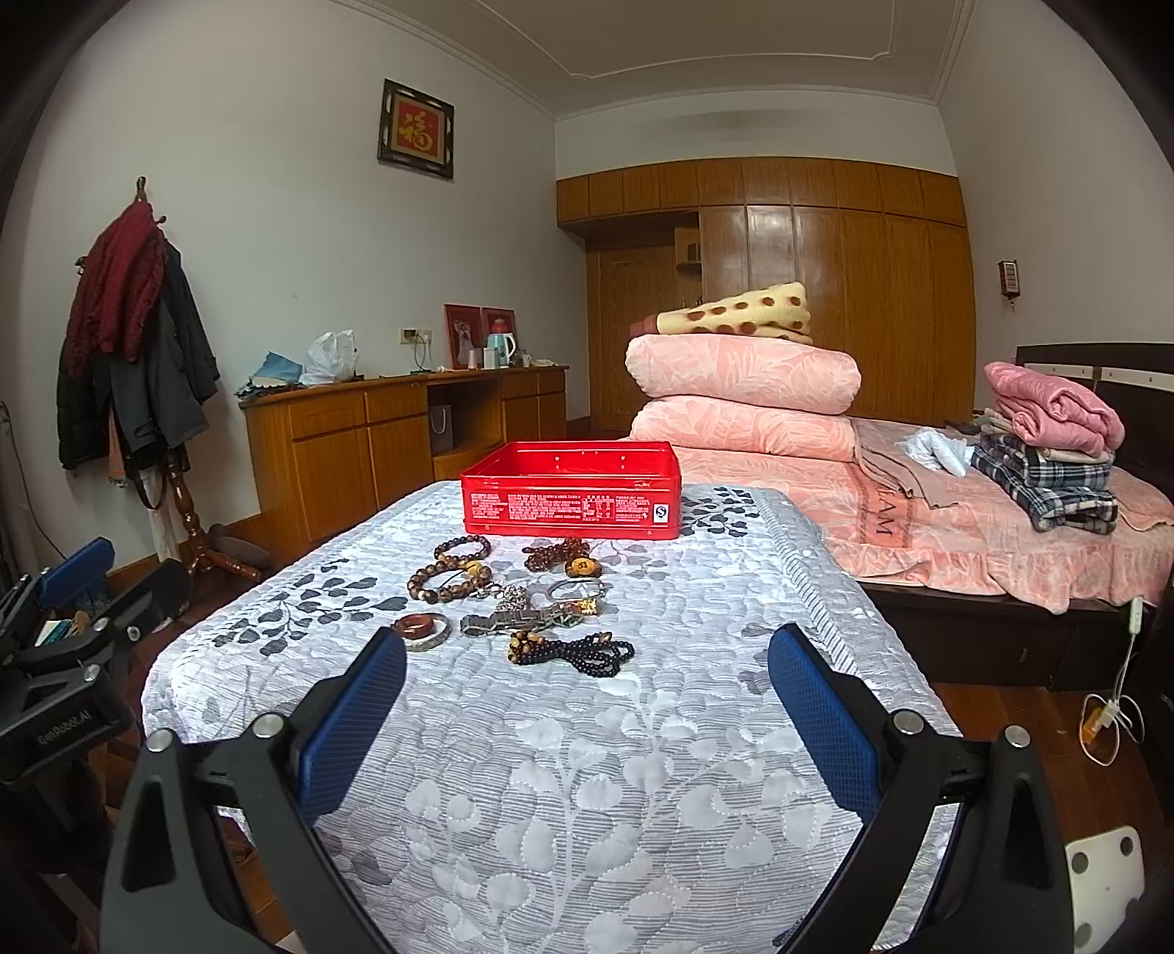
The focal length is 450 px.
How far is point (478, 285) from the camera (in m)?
2.949
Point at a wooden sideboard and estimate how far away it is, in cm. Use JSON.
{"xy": [336, 452], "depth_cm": 165.5}
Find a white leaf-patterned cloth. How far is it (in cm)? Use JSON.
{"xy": [540, 809], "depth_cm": 17.1}
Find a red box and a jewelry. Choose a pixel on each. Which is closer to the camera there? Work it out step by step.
Red box: pixel (552, 488), depth ~ 48.4 cm
Jewelry: pixel (596, 654), depth ~ 28.8 cm
Depths: 28.8 < 48.4
Closer: jewelry
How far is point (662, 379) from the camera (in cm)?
121.2
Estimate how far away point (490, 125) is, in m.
2.626
